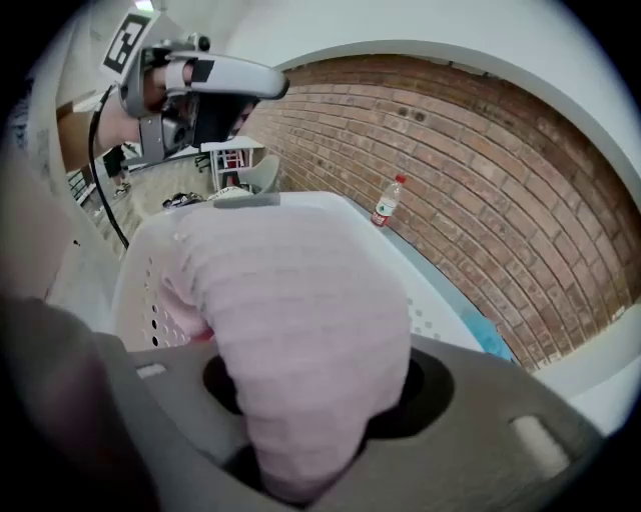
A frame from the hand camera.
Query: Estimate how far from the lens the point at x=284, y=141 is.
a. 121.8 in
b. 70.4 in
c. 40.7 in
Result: c
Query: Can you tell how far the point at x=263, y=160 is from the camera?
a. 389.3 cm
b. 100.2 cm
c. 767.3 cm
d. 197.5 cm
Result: b
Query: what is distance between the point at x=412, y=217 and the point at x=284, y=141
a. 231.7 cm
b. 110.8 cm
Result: b
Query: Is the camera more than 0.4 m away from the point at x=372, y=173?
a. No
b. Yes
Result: b
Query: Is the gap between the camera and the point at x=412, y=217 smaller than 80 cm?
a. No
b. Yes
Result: b
